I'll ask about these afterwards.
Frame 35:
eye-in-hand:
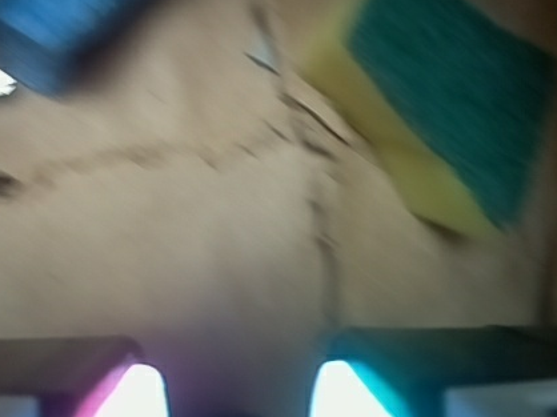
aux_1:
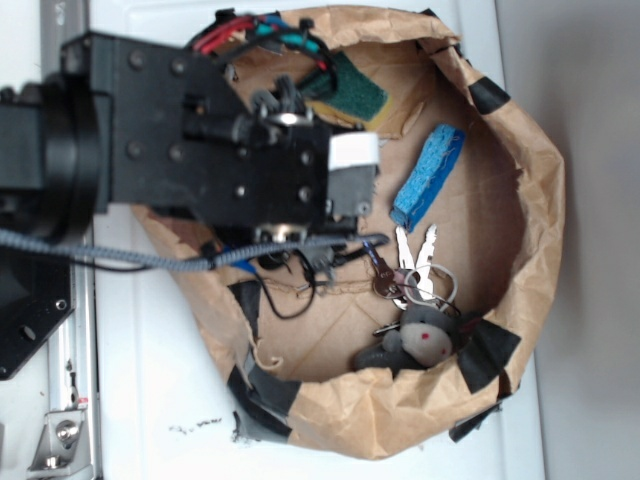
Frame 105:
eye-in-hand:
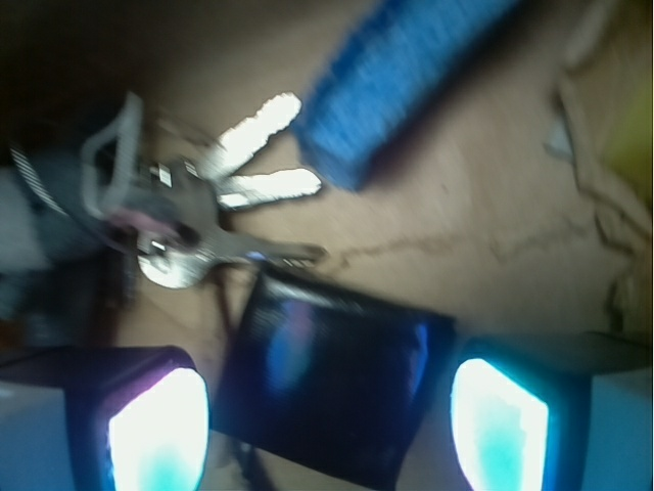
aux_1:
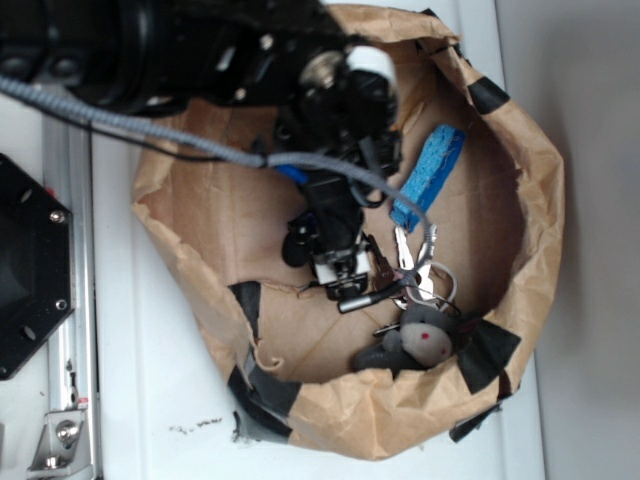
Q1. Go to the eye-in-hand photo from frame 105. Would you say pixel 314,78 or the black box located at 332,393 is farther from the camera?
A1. pixel 314,78

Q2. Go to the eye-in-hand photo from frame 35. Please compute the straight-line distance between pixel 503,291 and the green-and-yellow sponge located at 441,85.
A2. ~0.065 m

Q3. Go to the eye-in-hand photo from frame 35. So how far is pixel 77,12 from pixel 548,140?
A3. ~0.122 m

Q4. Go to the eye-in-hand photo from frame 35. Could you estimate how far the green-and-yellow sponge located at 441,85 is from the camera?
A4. ~0.094 m

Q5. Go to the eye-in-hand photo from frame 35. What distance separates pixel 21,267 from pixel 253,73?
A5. ~0.075 m

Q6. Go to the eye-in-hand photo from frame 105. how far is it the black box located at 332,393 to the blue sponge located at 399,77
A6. ~0.069 m

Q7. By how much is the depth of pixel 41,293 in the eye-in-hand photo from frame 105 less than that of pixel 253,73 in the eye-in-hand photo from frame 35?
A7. 0.027 m

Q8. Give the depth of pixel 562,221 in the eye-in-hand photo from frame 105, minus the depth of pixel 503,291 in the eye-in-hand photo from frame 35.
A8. -0.047 m

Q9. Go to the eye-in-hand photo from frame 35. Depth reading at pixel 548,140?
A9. ~0.124 m

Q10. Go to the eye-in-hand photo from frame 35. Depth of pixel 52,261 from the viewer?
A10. ~0.097 m

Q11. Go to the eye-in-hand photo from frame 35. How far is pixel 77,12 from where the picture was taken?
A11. ~0.079 m

